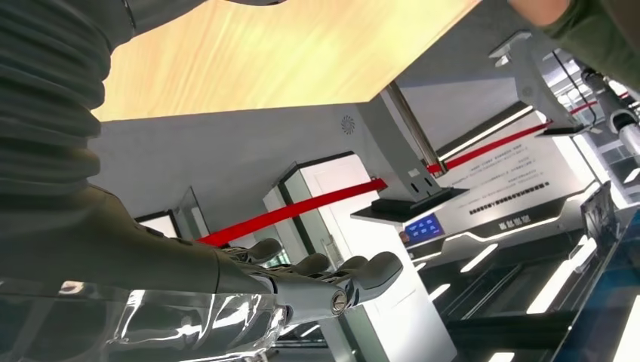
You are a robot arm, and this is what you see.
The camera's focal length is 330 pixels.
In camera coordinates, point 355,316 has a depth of 3380mm.
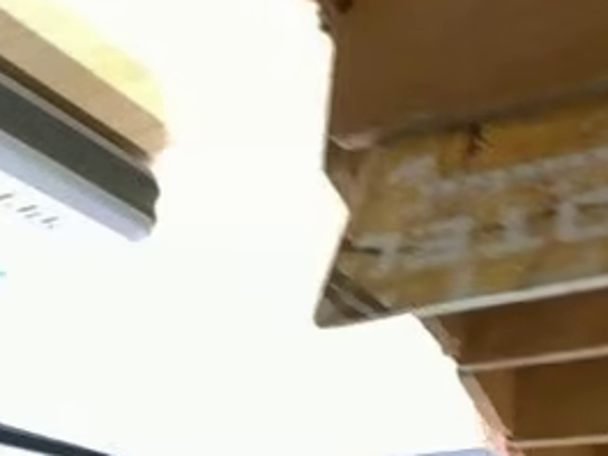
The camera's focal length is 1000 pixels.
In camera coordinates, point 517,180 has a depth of 111mm.
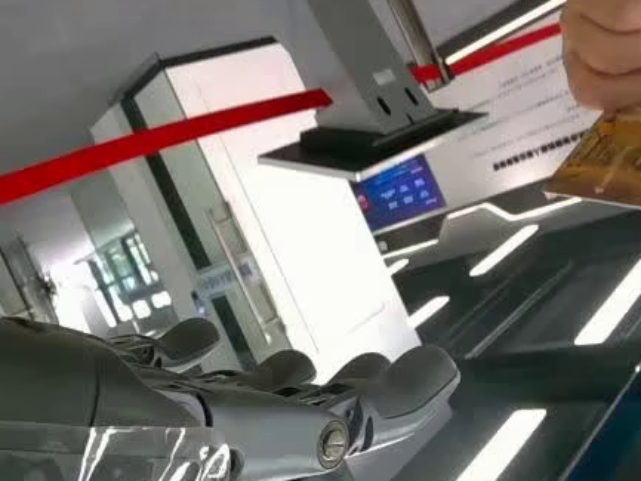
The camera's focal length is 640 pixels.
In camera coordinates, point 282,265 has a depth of 3383mm.
